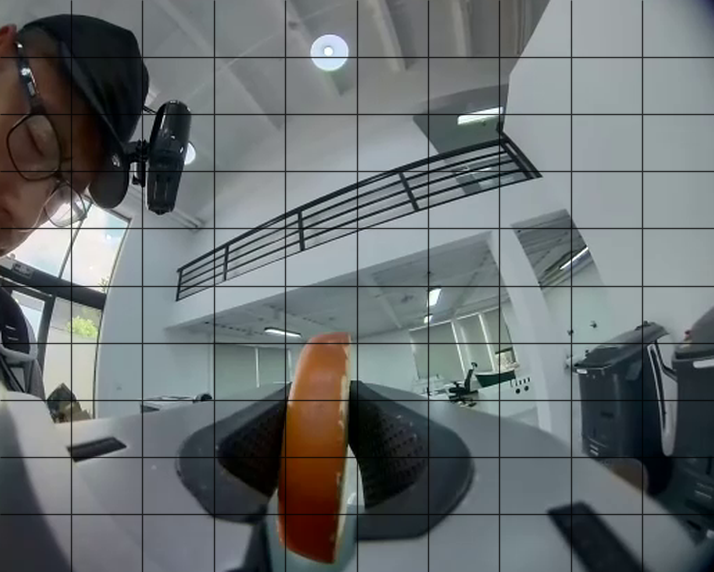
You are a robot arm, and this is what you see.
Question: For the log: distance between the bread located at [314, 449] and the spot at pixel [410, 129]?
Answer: Somewhere around 388 cm.

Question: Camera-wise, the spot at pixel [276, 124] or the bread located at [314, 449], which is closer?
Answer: Closer: the bread located at [314, 449]

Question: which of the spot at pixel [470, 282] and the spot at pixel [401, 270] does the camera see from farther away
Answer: The spot at pixel [470, 282] is farther.

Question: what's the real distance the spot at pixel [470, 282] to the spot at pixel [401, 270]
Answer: Looks like 213 cm.

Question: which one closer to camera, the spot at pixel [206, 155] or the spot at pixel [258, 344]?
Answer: The spot at pixel [206, 155] is in front.

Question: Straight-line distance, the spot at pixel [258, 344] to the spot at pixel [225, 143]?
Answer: Straight line: 509 cm.

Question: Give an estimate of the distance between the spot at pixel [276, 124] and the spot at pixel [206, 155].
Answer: Approximately 167 cm.

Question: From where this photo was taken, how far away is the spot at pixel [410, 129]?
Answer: The camera is 286 cm from the spot at pixel [410, 129].

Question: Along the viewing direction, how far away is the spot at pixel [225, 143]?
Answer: The spot at pixel [225, 143] sits about 327 cm away.

